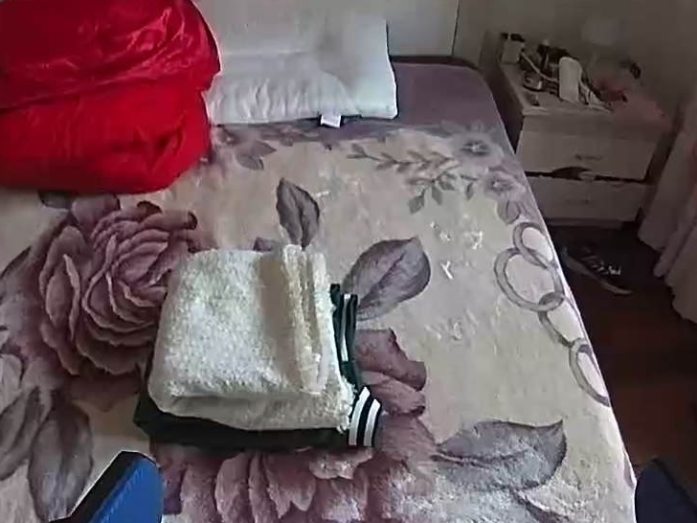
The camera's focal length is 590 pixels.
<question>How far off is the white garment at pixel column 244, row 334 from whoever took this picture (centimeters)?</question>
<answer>About 89.2 centimeters from the camera.</answer>
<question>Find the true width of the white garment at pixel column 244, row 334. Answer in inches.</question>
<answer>I'd put it at 11.1 inches.</answer>
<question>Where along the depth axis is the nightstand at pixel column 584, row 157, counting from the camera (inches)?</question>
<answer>I'd estimate 77.2 inches.</answer>
